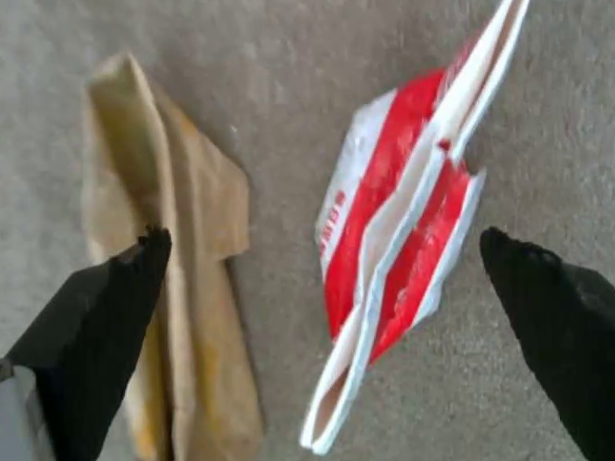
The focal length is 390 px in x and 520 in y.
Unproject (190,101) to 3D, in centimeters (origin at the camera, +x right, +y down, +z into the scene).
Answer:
(-7.2, -6.0, 23.8)

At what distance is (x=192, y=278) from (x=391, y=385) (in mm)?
129

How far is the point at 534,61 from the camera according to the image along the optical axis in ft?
0.735

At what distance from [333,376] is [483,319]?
0.118m

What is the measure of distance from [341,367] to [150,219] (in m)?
0.122

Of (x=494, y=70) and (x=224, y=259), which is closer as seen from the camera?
(x=494, y=70)

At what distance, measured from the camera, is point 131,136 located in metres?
0.199

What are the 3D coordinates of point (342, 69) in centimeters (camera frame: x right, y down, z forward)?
(2.1, -7.2, 23.1)

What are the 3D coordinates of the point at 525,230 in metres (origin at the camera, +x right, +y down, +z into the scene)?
(0.128, 0.000, 0.227)

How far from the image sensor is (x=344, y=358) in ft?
0.523

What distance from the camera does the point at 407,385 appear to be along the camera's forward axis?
0.235 metres

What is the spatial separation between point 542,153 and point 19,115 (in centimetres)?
32.5

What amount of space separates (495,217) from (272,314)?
14.0 cm

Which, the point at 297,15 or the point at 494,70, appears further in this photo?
the point at 297,15

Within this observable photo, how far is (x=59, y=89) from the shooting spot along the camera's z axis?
0.243 meters

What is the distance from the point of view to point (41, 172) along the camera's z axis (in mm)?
246

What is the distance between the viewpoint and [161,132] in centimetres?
19.6

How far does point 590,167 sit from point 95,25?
0.304 m

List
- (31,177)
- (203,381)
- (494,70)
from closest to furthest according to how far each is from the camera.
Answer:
1. (494,70)
2. (203,381)
3. (31,177)

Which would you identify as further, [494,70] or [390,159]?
[390,159]

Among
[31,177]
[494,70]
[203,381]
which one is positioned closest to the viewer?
[494,70]

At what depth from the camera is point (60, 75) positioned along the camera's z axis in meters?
0.242

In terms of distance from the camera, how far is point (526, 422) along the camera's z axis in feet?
0.755
